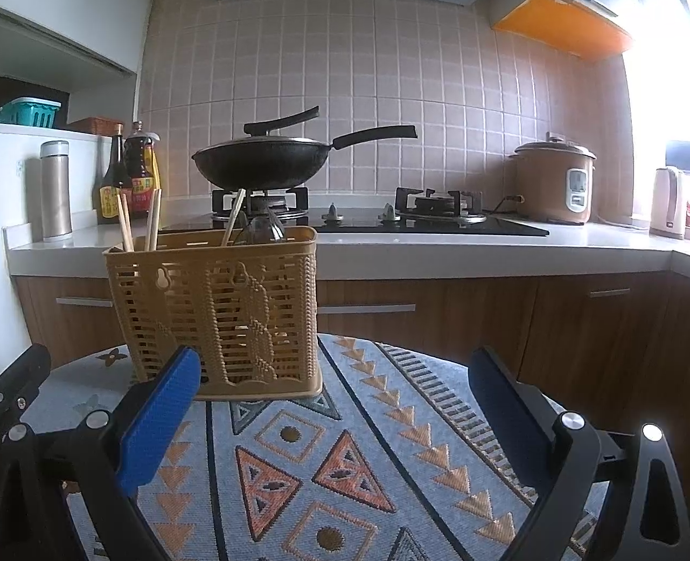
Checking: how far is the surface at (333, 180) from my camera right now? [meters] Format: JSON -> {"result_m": 0.973}
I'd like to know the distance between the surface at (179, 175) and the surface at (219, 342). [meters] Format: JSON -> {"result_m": 0.878}
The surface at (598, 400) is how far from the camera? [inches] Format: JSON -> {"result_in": 23.4}
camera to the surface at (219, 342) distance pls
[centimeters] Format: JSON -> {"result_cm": 25.9}
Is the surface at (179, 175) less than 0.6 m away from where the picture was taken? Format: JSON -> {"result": false}
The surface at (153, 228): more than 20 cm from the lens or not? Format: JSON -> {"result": true}
